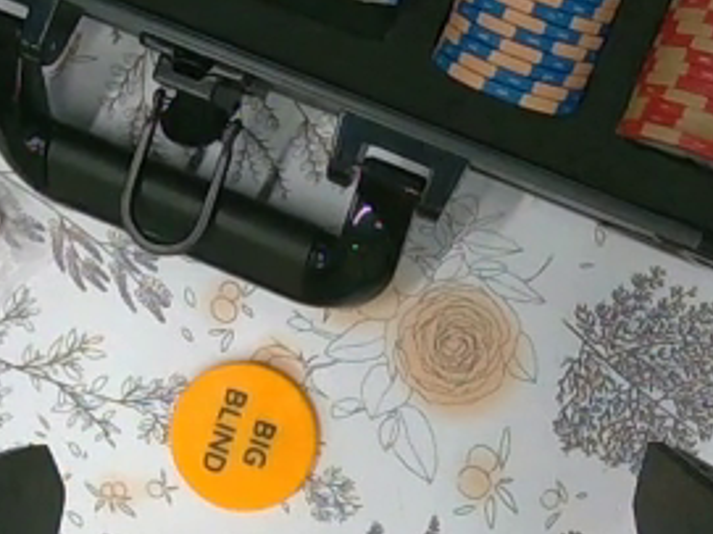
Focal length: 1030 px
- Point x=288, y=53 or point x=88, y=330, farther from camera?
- Probably point x=88, y=330.
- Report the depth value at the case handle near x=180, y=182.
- Maybe 31.2 cm.
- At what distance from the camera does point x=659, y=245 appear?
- 29.6 cm, roughly.
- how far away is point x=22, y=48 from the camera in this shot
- It's 29.5 cm away.
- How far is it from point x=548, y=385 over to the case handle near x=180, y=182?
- It's about 12.9 cm.
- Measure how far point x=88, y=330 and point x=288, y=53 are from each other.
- Straight line: 12.2 cm.
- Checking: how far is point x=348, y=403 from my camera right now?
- About 32.9 cm.
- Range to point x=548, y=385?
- Estimated at 32.0 cm.
